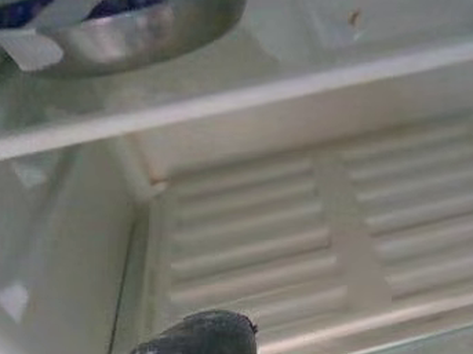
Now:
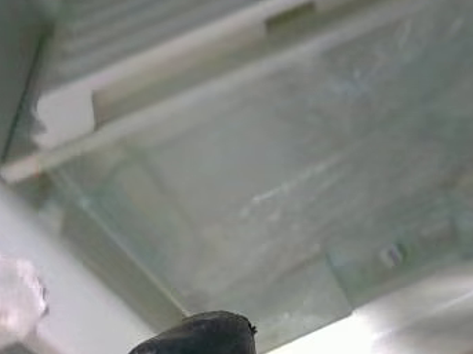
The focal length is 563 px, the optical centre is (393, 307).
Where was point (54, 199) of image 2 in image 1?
out of view
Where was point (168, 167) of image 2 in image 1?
out of view
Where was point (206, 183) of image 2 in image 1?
out of view
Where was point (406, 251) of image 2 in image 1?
out of view
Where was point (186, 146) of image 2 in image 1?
out of view
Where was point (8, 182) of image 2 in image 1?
out of view
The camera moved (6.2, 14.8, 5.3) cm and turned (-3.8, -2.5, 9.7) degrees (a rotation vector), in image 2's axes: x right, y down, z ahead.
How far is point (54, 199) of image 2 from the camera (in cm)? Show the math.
In image 1: out of view, so can't triangulate
Depth by eye: about 31.4 cm
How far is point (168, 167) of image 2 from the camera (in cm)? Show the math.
In image 1: out of view, so can't triangulate
Depth by eye: about 33.5 cm
